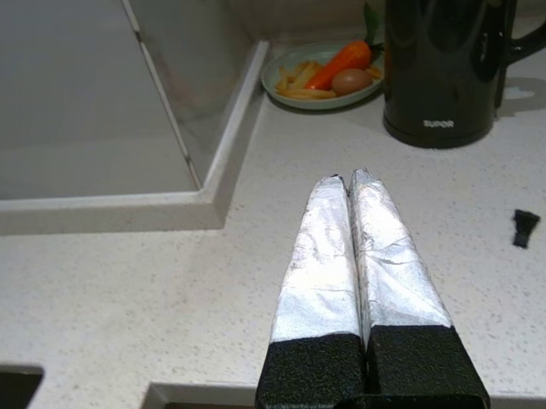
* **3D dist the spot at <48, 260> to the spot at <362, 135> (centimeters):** 39.3
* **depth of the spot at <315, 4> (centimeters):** 69.2
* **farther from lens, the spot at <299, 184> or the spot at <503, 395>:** spot at <299, 184>
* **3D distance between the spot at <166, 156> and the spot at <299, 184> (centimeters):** 15.3
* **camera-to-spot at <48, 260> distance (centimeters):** 48.5
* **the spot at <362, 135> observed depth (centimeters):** 55.2
